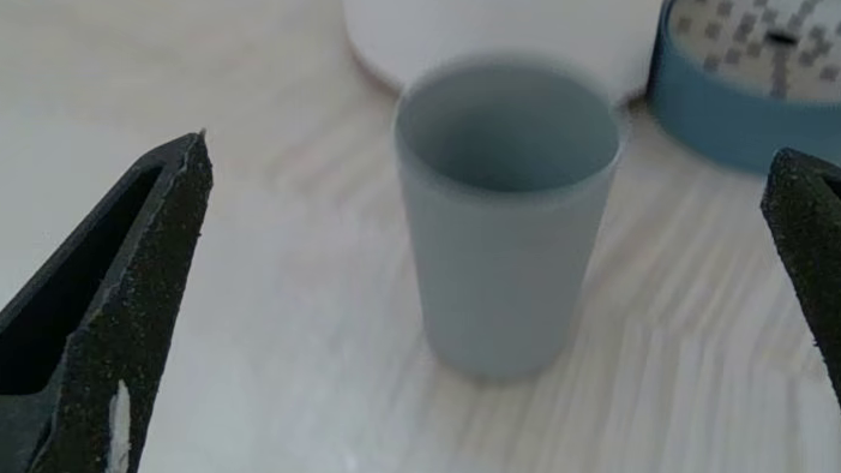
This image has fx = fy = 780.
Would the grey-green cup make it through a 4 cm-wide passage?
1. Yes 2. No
2
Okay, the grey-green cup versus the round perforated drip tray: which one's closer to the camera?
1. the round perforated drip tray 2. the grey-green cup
2
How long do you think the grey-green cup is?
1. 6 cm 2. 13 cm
2
